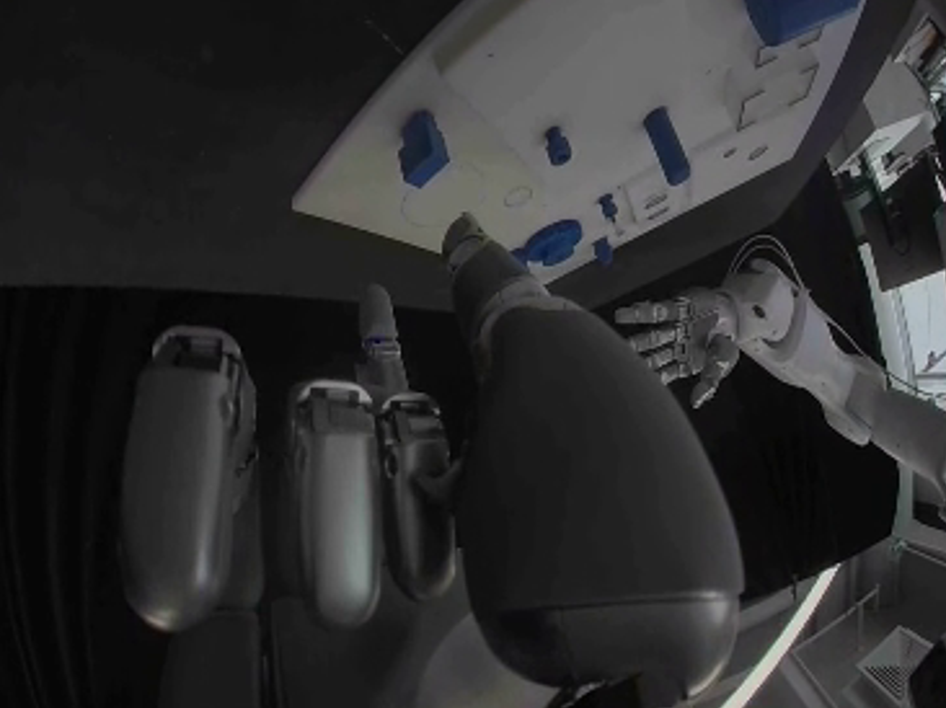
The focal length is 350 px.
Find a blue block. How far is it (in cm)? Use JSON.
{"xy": [420, 153], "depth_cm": 15.6}
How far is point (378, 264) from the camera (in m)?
0.31
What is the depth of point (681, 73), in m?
0.15
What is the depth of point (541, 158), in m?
0.20
